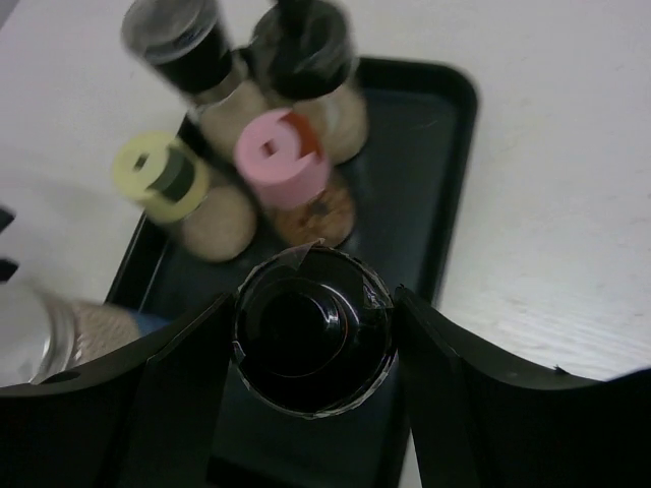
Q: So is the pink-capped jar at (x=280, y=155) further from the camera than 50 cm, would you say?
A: nope
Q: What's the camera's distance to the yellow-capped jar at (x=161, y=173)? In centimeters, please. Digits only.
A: 23.0
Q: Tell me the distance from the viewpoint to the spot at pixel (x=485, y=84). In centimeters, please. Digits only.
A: 33.0
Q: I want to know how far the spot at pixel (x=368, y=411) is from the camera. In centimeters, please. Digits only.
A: 26.8
